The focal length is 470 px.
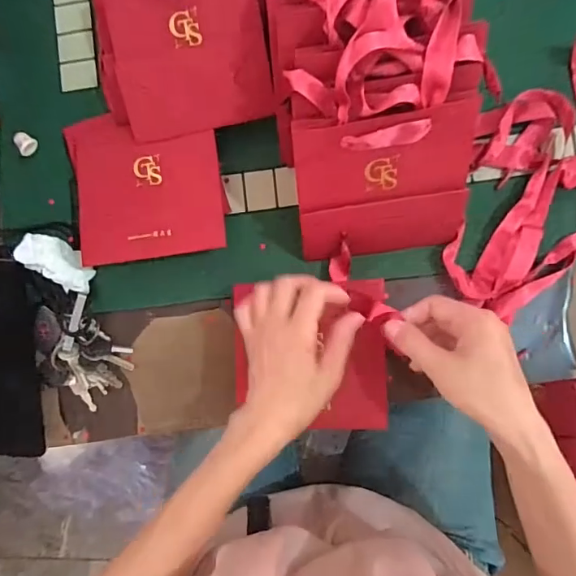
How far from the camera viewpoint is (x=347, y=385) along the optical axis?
1.464 ft

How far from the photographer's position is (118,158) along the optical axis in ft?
1.491

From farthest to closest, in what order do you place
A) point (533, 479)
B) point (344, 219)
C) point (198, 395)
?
point (198, 395) > point (344, 219) > point (533, 479)

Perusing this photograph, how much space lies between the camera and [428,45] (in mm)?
356

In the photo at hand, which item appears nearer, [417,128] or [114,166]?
[417,128]

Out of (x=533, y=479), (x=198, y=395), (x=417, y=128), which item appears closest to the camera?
(x=533, y=479)

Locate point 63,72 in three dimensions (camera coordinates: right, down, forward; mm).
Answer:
(-234, -221, 484)

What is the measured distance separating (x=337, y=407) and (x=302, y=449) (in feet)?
1.685

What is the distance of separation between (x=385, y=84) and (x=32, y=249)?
0.340 metres

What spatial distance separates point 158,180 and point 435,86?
25.2 cm

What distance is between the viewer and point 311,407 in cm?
36.1

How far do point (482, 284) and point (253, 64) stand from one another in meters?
0.289

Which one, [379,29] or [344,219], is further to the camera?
[344,219]

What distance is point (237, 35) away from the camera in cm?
44.5

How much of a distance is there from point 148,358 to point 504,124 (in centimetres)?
39.9

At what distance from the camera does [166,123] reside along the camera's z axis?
0.453m

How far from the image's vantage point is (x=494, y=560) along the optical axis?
1.737 feet

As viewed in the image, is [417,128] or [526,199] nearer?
[417,128]

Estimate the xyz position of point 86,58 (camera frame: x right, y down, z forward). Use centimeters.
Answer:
(-21.1, -23.8, 49.0)

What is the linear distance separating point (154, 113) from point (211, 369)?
25.3 centimetres

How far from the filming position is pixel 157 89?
447mm

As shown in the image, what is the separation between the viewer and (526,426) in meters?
0.335

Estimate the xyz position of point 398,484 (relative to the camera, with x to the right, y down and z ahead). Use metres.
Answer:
(0.123, 0.224, 0.527)
